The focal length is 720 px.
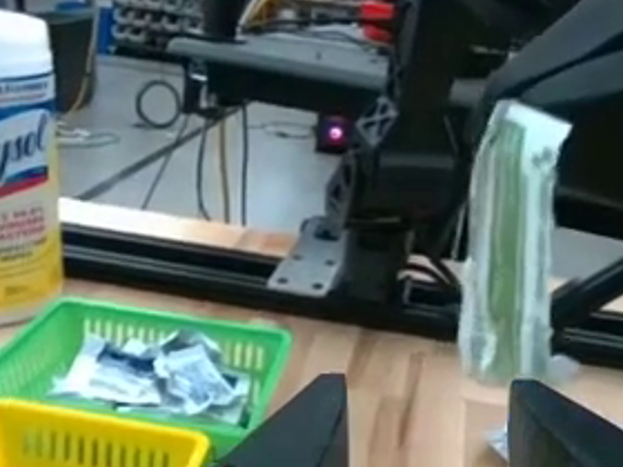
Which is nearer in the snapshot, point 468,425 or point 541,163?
point 541,163

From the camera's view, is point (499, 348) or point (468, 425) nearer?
point (499, 348)

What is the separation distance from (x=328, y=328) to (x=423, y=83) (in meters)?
0.208

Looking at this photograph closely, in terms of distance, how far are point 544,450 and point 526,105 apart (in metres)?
0.048

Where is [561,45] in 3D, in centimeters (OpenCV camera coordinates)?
(3.8, -2.9, 10.8)

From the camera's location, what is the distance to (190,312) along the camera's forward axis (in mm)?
588

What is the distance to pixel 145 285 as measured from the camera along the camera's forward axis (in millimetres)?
617

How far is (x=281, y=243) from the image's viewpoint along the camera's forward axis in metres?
0.726

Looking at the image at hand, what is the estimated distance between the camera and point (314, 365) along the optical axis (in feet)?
1.724

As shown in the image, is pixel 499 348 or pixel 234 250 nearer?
pixel 499 348

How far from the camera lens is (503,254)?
0.104 meters

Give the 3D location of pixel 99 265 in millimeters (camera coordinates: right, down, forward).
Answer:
(-177, 28, 623)

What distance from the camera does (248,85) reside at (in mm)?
986

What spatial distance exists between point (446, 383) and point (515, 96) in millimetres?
436

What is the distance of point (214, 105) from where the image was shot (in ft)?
3.437

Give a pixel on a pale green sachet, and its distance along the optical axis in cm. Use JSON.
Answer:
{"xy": [510, 241], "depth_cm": 10.3}

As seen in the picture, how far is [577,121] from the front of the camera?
0.339ft

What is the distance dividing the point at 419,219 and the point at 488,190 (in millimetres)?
462
